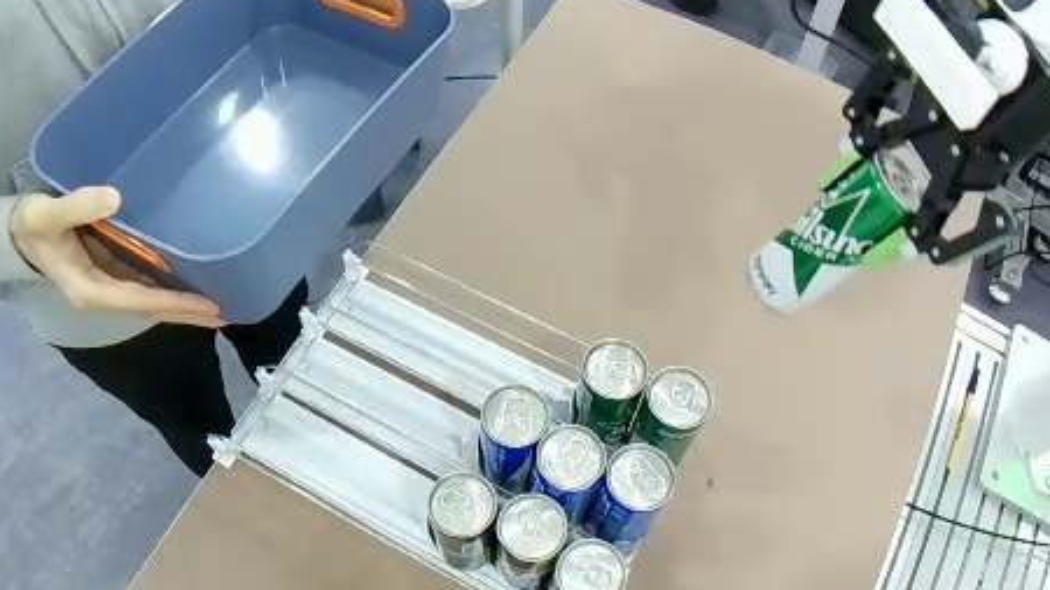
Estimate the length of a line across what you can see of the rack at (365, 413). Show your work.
Physical size: about 25.7 cm
Edge pixels: (397, 550), (531, 320)
Apparent size = sqrt((531 - 397)^2 + (550 - 320)^2) = 266 px
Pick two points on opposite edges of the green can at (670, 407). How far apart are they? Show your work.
Physical size: about 5.0 cm
Edge pixels: (645, 391), (700, 427)
Apparent size = sqrt((700 - 645)^2 + (427 - 391)^2) = 66 px
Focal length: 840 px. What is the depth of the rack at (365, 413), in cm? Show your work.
Depth = focal length * physical size / apparent size = 840 * 25.7 / 266 = 81.2 cm
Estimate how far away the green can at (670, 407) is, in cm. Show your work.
Depth = focal length * physical size / apparent size = 840 * 5.0 / 66 = 63.6 cm
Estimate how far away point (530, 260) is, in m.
0.839
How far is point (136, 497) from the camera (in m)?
1.710
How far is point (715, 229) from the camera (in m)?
0.846
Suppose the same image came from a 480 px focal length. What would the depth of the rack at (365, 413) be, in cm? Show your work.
Depth = focal length * physical size / apparent size = 480 * 25.7 / 266 = 46.4 cm
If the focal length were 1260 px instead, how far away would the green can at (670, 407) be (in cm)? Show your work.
Depth = focal length * physical size / apparent size = 1260 * 5.0 / 66 = 95.5 cm
